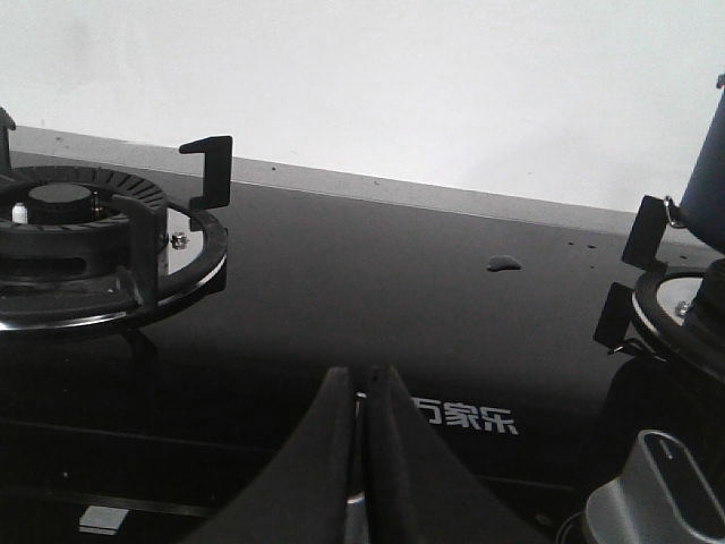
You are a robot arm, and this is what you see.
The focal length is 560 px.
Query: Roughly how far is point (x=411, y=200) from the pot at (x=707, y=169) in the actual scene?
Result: About 253 millimetres
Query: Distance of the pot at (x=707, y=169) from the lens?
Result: About 314 millimetres
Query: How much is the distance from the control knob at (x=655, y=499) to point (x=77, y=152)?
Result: About 513 millimetres
